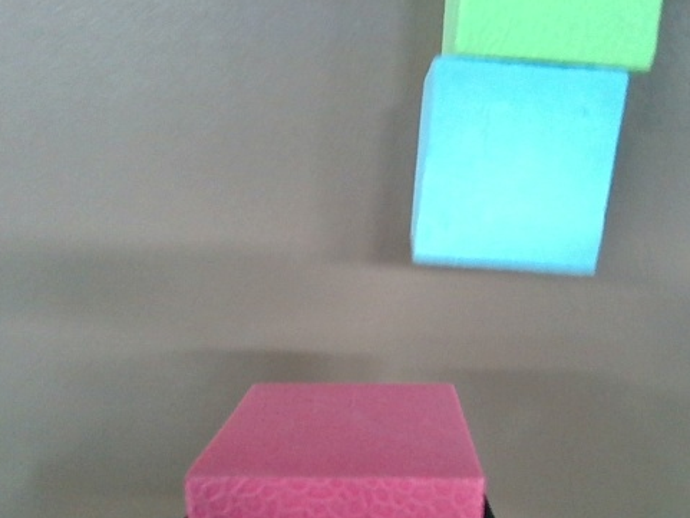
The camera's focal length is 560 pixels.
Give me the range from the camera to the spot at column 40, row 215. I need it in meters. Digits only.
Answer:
0.240
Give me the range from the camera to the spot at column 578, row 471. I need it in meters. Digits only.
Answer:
0.240
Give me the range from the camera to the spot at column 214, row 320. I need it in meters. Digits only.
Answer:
0.242
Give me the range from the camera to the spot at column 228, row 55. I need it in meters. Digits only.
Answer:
0.221
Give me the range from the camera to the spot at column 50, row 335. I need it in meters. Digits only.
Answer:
0.251
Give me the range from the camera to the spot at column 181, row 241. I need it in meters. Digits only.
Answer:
0.237
